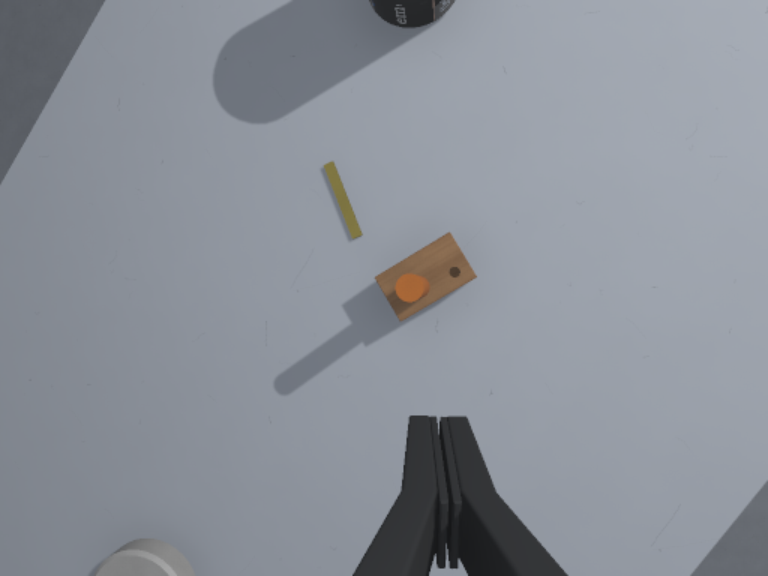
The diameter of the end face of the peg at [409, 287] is 1.6 centimeters.
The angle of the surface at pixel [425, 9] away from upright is 0 deg.
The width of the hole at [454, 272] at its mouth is 0.8 centimeters.
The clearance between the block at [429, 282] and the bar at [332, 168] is 3.6 centimeters.
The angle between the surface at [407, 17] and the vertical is 0 deg.
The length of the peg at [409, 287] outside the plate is 6.7 centimeters.
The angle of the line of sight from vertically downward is 9 deg.
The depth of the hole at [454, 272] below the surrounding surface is 0.8 centimeters.
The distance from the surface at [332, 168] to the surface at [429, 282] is 12.3 centimeters.
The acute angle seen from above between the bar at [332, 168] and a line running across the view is 68 deg.
